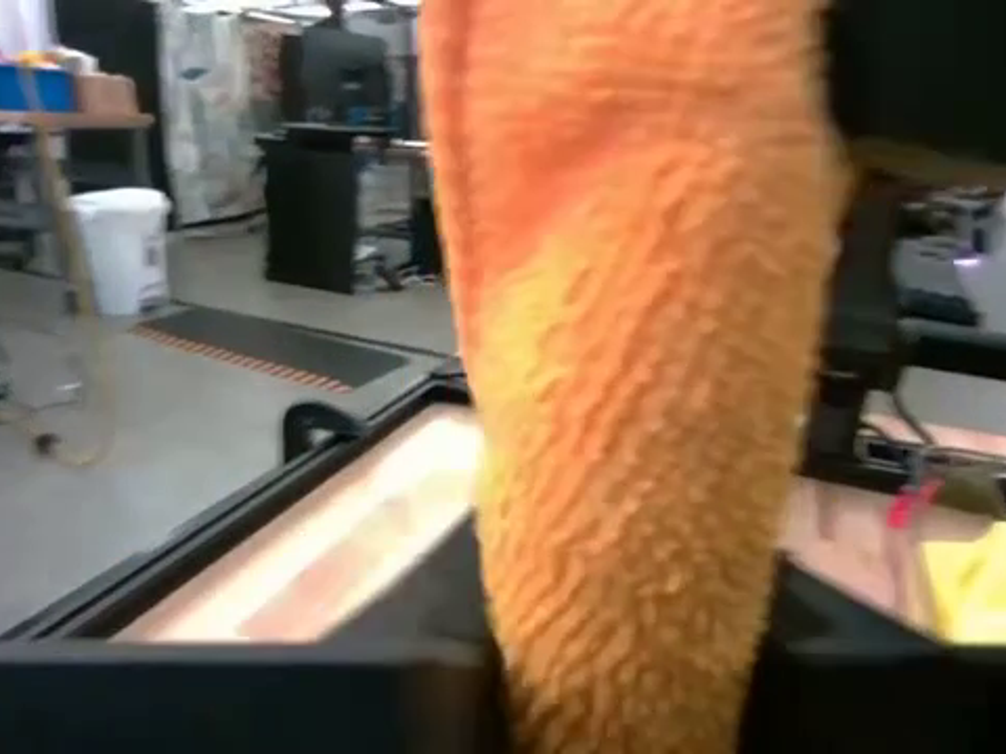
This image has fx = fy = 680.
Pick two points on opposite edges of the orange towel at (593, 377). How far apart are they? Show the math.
Actual size ≈ 2.9 cm
Endpoints: (470, 377), (807, 377)
Apparent size = 807 − 470 = 337 px
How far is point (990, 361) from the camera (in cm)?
80.0
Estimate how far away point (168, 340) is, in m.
3.267
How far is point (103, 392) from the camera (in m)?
2.662
